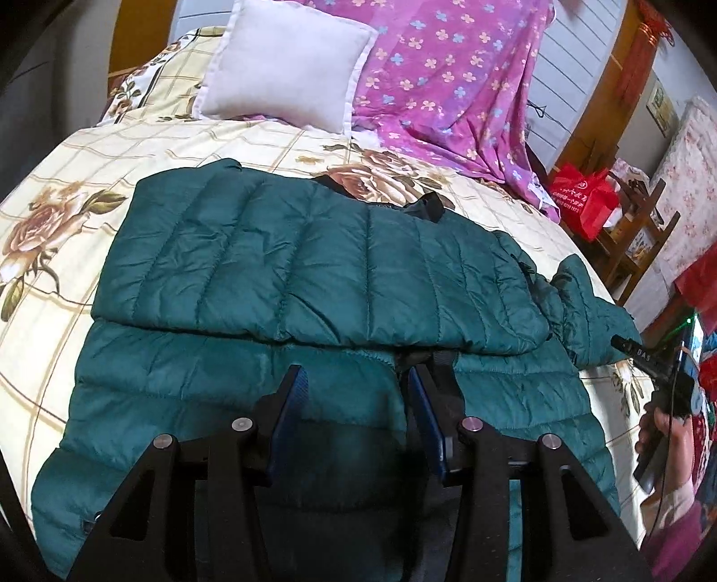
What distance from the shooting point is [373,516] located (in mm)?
103

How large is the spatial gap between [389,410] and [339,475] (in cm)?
5.0

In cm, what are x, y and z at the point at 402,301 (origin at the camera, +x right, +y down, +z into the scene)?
(2.8, 0.7, 17.3)

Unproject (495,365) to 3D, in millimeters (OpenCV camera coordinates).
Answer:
(113, 60, 202)

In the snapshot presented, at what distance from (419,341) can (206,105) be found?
2.319ft

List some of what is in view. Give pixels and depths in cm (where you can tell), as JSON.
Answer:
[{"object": "white pillow", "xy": [286, 66]}, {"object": "teal quilted jacket", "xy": [291, 269], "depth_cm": 17.2}, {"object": "bed", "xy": [67, 178]}, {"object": "purple flowered sheet", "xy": [448, 89], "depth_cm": 69.6}]

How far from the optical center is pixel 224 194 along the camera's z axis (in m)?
0.196

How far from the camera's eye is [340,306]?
16.1 cm

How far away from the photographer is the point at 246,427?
0.071m

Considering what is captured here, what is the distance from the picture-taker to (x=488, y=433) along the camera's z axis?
0.068 meters

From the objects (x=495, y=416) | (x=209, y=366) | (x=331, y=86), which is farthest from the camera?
(x=331, y=86)

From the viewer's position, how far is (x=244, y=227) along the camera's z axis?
181mm

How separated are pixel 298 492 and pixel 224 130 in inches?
22.15

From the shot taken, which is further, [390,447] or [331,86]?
[331,86]

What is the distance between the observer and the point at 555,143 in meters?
0.914

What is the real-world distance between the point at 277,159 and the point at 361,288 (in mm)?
326

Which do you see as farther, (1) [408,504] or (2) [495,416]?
(2) [495,416]

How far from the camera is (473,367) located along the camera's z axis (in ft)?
0.631
